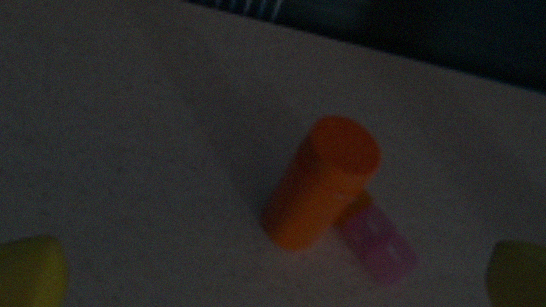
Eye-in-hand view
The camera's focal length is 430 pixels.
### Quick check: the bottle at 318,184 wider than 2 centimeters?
Yep.

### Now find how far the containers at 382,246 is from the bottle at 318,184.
10.8 centimeters.

